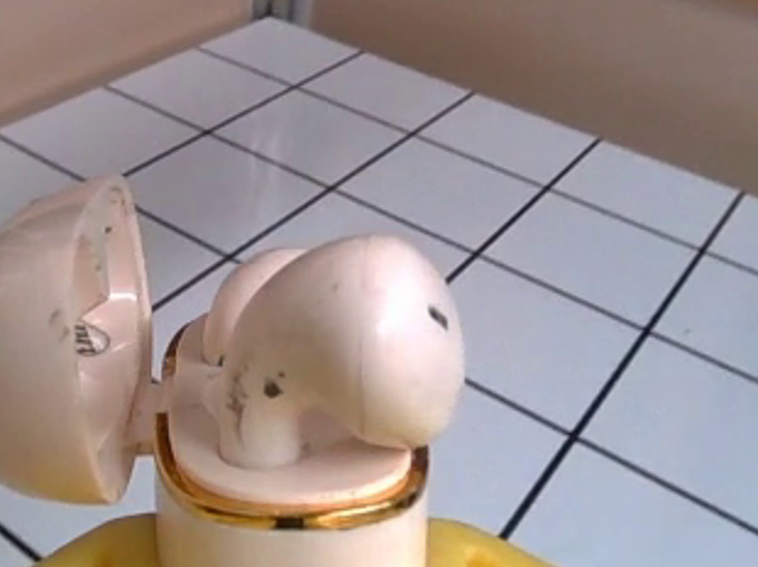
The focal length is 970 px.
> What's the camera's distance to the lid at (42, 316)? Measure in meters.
0.068 meters
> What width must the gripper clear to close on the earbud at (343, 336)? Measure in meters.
0.018 meters
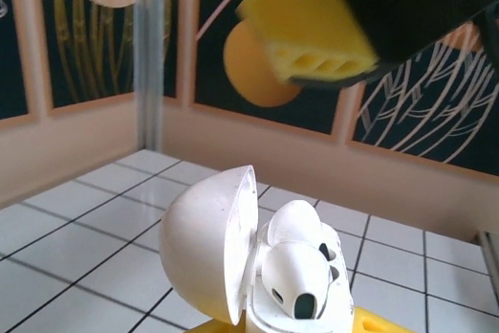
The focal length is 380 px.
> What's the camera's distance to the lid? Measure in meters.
0.067 meters
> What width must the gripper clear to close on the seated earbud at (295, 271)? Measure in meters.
0.013 meters
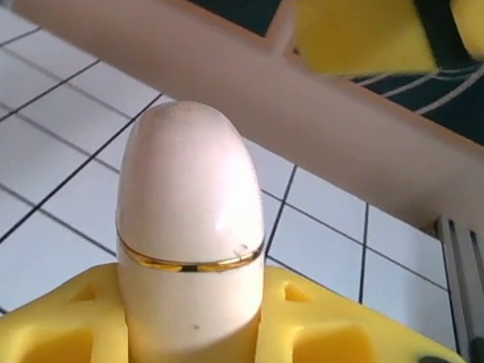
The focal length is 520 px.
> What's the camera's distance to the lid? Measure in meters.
0.069 meters
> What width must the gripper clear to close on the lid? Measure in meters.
0.020 meters
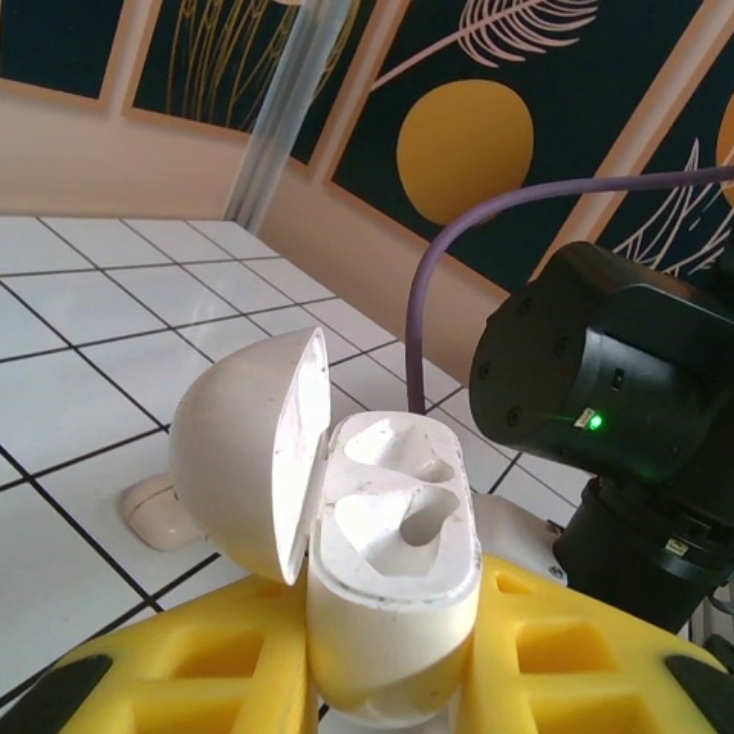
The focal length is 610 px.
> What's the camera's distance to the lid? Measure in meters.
0.068 meters
